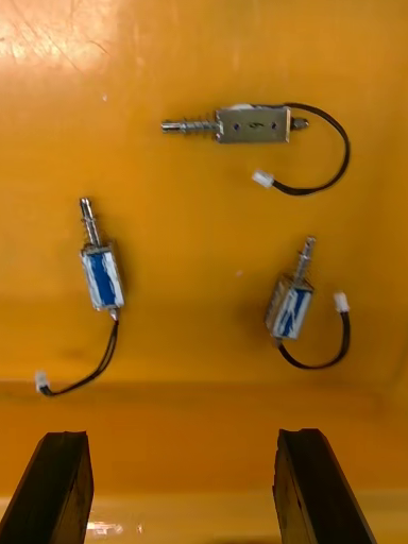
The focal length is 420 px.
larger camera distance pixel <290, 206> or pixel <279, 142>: Pixel <290, 206>.
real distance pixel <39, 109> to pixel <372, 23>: 0.145 m.
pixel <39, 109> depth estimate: 0.169 m.
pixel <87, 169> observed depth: 0.182 m.
